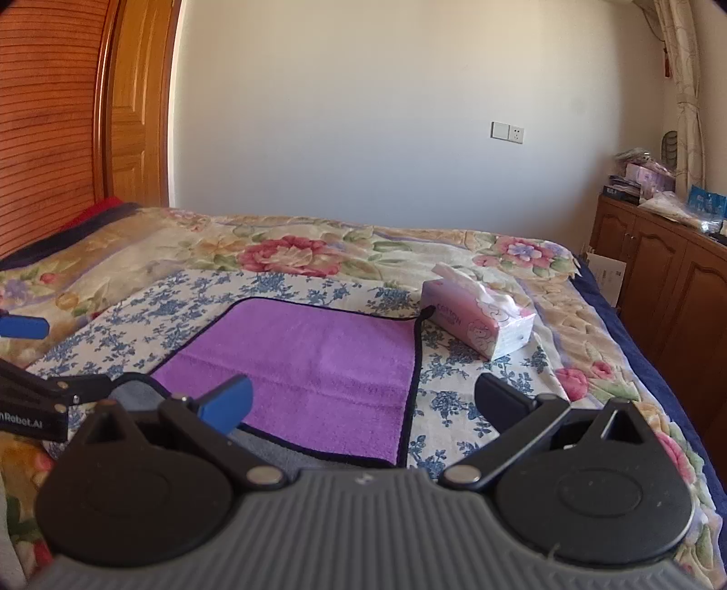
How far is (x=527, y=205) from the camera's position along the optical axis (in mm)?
1513

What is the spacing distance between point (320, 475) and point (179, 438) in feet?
0.130

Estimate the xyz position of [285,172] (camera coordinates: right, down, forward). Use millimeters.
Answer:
(-414, -655, 1641)

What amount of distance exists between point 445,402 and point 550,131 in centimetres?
160.1

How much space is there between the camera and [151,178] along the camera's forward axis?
1.551 metres

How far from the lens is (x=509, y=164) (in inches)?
56.91

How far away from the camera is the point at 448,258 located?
2.600ft

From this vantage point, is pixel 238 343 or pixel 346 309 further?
pixel 346 309

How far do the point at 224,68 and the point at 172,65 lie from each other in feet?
1.226

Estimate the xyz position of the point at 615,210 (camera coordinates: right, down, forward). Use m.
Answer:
(1.199, -0.415, 1.241)

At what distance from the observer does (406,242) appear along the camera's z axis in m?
0.873

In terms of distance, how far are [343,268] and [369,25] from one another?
1.374m

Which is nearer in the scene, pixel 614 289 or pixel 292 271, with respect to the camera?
pixel 292 271

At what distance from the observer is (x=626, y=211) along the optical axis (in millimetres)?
1145

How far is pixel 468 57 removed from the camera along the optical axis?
4.107ft

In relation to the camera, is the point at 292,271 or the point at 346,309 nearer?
the point at 346,309

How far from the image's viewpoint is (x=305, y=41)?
132.0cm

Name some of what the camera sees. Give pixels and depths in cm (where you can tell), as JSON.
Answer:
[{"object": "wooden cabinet", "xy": [659, 272]}, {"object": "towel", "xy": [318, 363], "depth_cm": 36.6}]
